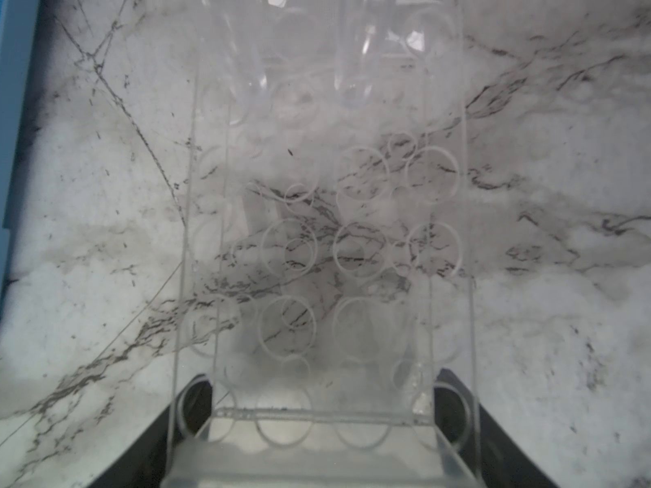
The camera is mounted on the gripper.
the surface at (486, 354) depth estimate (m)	0.113
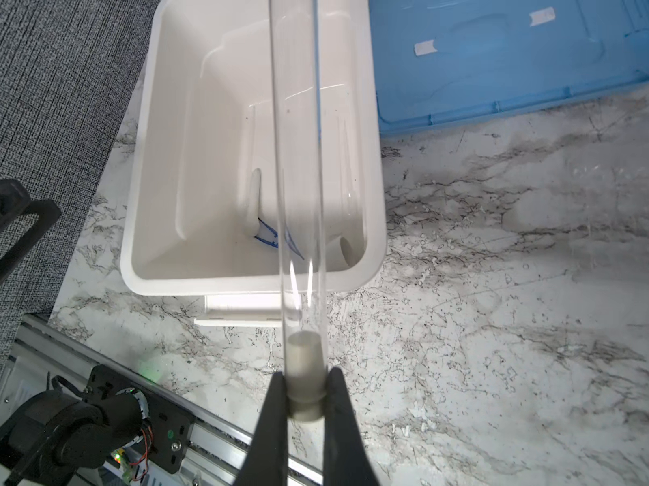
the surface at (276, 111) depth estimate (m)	0.077
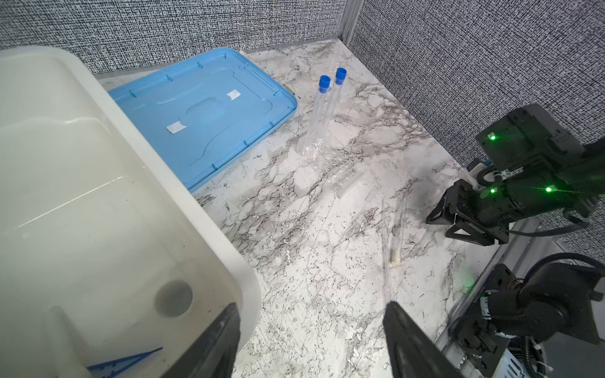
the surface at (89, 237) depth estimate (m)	0.290
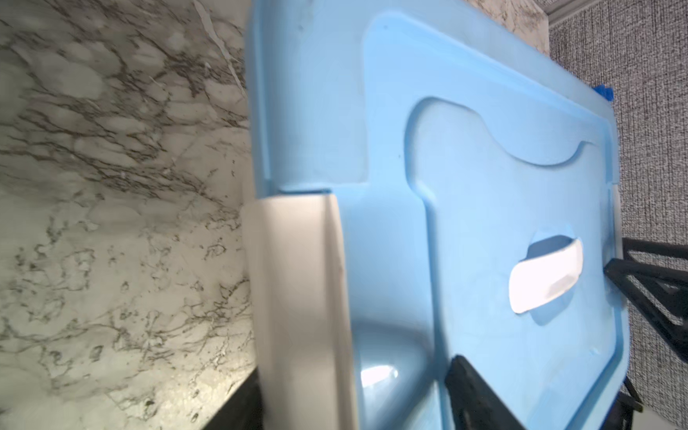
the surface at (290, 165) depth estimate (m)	0.064
